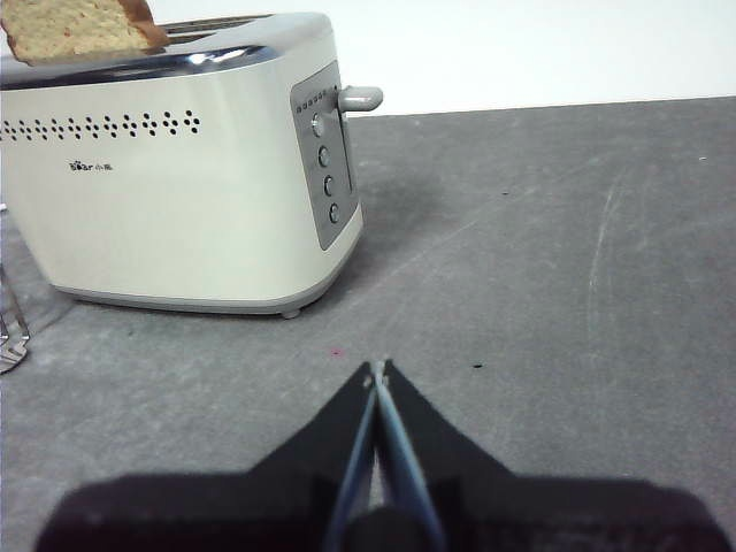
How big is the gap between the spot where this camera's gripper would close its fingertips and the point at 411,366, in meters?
0.196

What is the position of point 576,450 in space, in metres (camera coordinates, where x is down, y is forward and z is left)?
(0.085, 0.253, -0.097)

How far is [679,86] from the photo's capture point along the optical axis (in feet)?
2.189

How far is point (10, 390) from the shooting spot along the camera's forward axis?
34.1 centimetres

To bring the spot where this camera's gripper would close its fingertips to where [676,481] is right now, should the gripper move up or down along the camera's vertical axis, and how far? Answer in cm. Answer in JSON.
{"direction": "down", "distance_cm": 6.3}

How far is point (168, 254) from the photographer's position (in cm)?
34.6

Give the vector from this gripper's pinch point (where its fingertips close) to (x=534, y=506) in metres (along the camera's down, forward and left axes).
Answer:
(-0.005, -0.069, -0.015)

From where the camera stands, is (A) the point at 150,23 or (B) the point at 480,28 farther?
(B) the point at 480,28

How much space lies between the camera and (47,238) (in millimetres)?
372

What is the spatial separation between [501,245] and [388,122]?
1.286 ft

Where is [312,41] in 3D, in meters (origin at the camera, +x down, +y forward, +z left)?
(-0.145, 0.324, 0.040)

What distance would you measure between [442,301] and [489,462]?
28.6 centimetres

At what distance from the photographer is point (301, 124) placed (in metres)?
0.316

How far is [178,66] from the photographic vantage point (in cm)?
27.5

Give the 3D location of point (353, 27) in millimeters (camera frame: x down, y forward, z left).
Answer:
(-347, 731, 33)

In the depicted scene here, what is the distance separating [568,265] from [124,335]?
1.079 ft

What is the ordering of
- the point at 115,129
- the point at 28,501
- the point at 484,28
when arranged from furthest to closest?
the point at 484,28 → the point at 115,129 → the point at 28,501

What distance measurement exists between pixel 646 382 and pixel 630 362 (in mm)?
16

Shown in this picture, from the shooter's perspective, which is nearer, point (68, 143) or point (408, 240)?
point (68, 143)

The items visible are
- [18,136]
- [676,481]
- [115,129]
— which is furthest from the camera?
[18,136]

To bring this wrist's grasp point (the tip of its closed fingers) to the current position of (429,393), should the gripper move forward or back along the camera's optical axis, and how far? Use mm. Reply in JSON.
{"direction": "forward", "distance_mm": 172}

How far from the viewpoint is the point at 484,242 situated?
430 millimetres

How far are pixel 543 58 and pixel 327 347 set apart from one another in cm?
54.6

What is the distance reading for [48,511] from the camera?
259 mm

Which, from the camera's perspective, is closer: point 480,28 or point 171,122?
point 171,122

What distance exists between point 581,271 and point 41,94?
36.5 centimetres

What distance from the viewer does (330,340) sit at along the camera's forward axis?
0.346m
